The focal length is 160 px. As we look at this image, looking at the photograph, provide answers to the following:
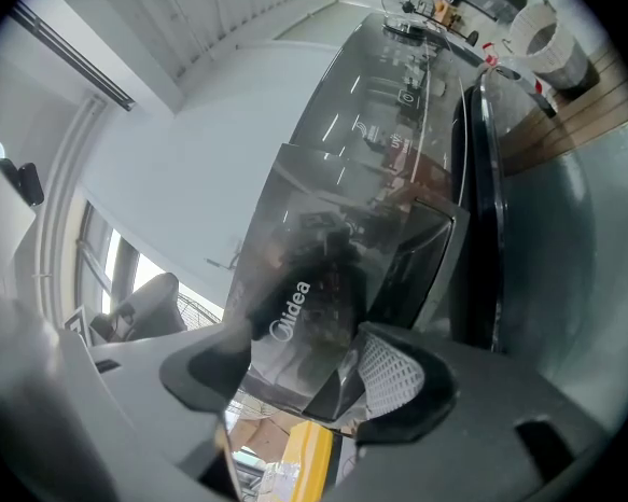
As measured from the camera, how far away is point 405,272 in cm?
10.8

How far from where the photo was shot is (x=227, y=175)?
87.0 centimetres

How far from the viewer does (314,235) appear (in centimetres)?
10.5

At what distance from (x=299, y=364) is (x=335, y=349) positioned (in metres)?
0.031

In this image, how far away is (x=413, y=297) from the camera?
11.0 cm

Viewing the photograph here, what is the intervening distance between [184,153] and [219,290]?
102.0 centimetres

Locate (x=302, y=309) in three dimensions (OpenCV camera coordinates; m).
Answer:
(-0.008, 0.041, 0.109)

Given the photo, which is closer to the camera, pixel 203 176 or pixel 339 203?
pixel 339 203

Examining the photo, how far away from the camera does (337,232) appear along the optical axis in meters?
0.104

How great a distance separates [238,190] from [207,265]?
1.601ft

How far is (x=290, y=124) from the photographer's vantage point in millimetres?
882

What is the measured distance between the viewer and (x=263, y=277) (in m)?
0.111

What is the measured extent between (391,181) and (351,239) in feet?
0.159

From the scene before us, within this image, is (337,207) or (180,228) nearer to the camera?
(337,207)

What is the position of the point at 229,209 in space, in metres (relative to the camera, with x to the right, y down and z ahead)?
(-0.491, -0.243, 0.867)

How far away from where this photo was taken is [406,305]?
0.111 m

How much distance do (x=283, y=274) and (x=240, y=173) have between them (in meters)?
0.995

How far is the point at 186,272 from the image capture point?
2.801ft

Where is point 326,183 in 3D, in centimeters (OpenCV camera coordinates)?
(0.9, -4.4, 10.2)

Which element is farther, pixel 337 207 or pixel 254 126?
pixel 254 126

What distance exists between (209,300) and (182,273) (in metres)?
0.260
